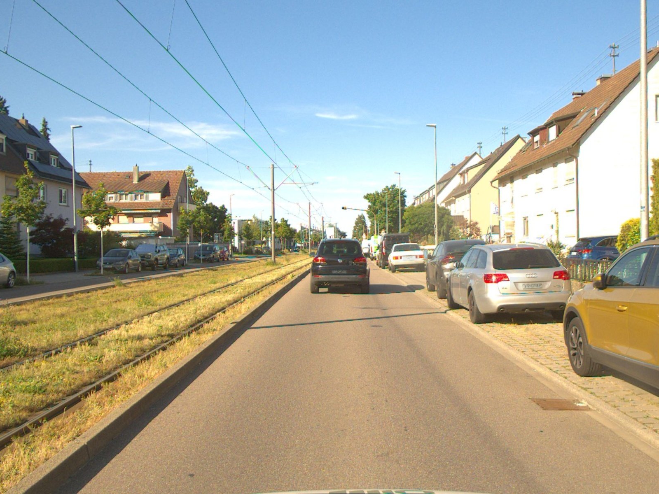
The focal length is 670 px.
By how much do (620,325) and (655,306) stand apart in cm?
84

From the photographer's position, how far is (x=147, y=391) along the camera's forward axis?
6419 millimetres

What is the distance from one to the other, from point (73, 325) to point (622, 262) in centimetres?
1029

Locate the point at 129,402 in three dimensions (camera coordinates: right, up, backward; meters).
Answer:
(-1.88, -1.40, -6.32)

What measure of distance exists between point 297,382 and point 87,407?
2.19 metres

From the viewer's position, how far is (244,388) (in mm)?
7087

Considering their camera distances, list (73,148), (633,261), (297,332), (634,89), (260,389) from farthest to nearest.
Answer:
(73,148) > (634,89) > (297,332) > (260,389) > (633,261)

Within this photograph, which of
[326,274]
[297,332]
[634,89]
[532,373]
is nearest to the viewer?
[532,373]

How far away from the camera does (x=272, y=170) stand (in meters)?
49.3

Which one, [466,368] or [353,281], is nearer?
[466,368]

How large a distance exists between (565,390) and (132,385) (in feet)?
15.2

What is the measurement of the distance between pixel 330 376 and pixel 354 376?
0.29 metres

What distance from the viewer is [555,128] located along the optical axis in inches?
1581

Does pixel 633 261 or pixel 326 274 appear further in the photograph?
pixel 326 274

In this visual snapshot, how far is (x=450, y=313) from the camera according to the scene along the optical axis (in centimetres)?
1476

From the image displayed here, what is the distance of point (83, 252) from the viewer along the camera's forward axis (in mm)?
51077

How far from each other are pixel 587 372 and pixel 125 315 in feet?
34.0

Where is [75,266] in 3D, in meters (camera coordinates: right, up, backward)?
(-15.79, -1.14, -41.85)

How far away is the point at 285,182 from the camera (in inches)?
1942

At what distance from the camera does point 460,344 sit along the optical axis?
33.5 feet

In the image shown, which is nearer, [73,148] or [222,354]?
[222,354]

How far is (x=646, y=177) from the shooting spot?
12.8 m

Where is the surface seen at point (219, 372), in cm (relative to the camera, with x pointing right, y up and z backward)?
(-131, -143, -801)
